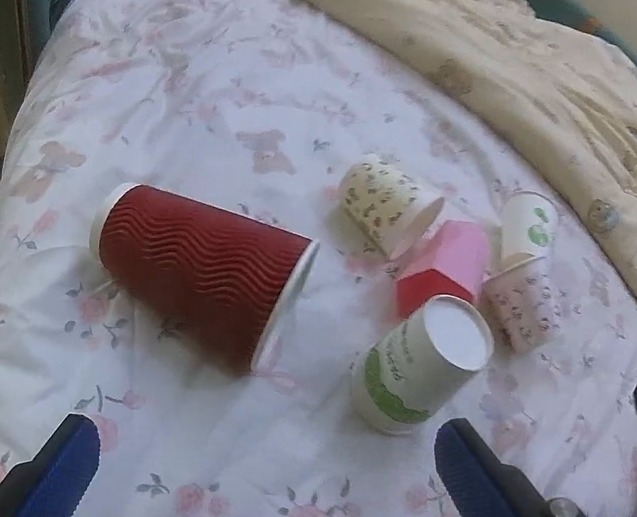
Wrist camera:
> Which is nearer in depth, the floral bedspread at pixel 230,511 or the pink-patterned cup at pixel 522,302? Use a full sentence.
Of the floral bedspread at pixel 230,511 and the pink-patterned cup at pixel 522,302, nearest the camera position is the floral bedspread.
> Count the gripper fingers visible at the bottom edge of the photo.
Two
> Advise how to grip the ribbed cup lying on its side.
Gently, without crushing its sides
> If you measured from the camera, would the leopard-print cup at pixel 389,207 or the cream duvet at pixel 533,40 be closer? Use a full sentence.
Between the leopard-print cup at pixel 389,207 and the cream duvet at pixel 533,40, the lens is nearest to the leopard-print cup.
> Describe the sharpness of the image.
Slightly soft and grainy
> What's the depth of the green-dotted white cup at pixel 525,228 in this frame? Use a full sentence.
The green-dotted white cup at pixel 525,228 lies at roughly 38 centimeters from the camera.
